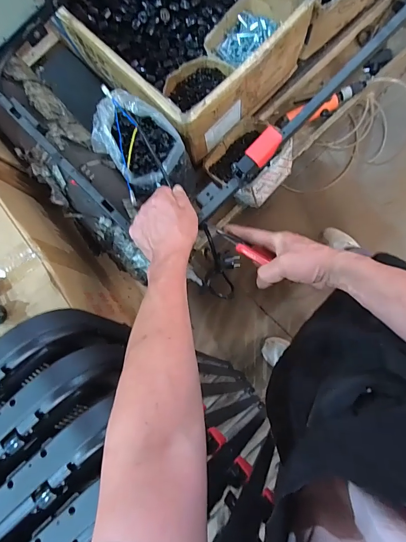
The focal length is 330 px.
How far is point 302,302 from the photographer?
1.322 m

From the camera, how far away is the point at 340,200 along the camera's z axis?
56.88 inches

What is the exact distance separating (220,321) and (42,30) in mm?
1053

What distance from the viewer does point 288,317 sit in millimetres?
1344

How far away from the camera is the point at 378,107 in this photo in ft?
4.651

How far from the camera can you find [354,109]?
1.455 metres

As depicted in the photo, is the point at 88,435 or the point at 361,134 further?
the point at 361,134

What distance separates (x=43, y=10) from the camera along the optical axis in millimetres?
593

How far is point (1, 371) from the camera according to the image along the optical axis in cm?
38.8

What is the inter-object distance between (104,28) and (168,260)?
64.1 cm

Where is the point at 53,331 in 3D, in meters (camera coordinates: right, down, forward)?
(-0.189, 0.077, 0.423)

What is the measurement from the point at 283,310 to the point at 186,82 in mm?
915

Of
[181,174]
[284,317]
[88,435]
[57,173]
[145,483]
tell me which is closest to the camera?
[145,483]

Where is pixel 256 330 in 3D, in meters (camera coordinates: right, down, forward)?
(0.219, 0.244, 1.362)

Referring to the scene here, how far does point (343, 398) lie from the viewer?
1.303 ft

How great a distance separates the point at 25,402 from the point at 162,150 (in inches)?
18.02

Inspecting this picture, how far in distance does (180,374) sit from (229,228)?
0.858 ft

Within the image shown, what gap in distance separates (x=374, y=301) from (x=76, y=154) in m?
0.544

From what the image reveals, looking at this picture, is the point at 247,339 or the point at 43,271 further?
the point at 247,339

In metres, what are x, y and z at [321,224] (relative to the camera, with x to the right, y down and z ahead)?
(0.520, -0.204, 1.465)

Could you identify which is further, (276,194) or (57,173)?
(276,194)

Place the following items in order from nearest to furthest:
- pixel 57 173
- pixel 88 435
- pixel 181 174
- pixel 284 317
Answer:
pixel 88 435
pixel 57 173
pixel 181 174
pixel 284 317

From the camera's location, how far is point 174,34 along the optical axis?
2.472 feet
